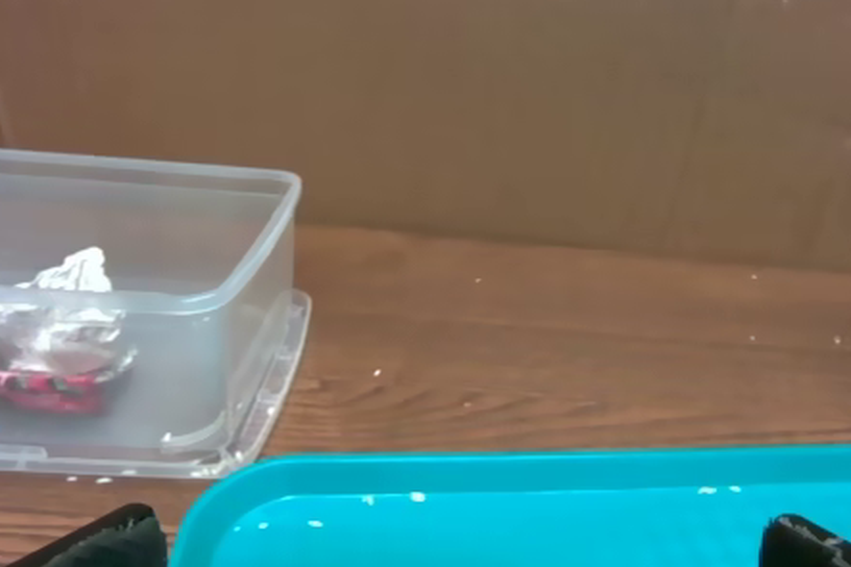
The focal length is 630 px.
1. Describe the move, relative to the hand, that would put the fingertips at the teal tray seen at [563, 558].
Right 4.7 cm, then down 15.8 cm, then forward 14.3 cm.
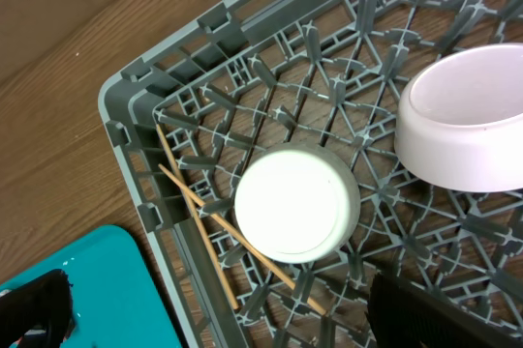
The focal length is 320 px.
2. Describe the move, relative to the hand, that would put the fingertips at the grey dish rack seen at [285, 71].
Right 7.3 cm, then up 2.8 cm, then forward 30.3 cm.
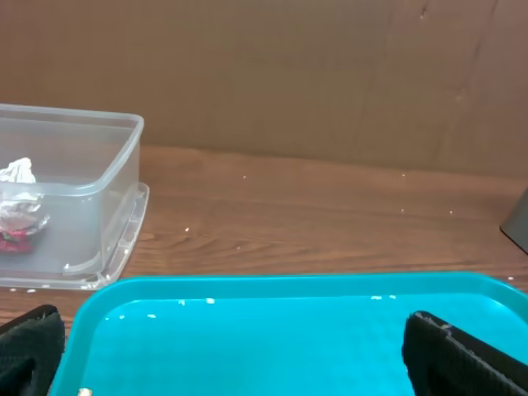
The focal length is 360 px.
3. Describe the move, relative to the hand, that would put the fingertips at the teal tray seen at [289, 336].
Right 4.5 cm, then down 15.8 cm, then forward 14.3 cm.
